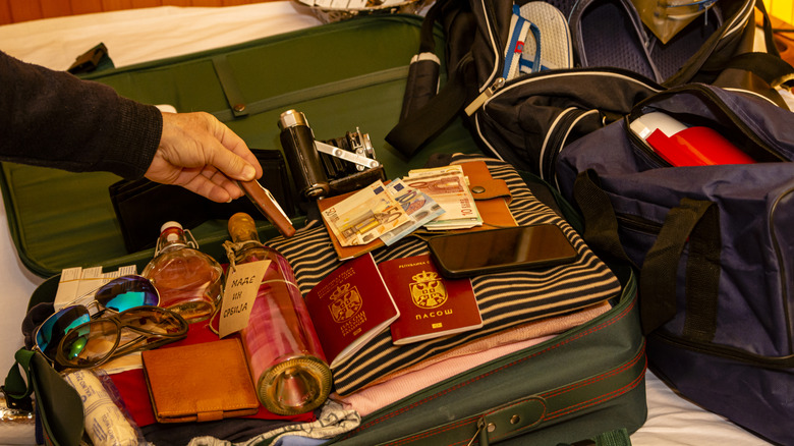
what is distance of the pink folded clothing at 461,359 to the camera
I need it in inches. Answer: 29.1 inches or so.
